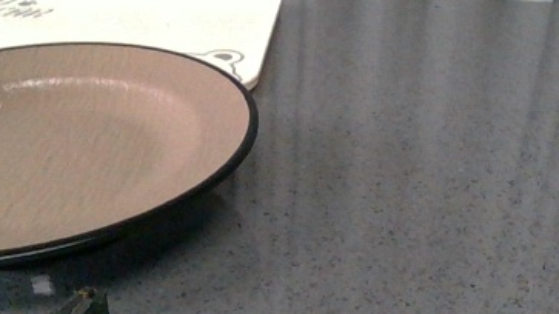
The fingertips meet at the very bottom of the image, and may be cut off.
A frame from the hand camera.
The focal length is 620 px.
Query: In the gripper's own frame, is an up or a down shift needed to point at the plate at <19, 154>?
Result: Down
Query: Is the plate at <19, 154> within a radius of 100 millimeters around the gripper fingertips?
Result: No
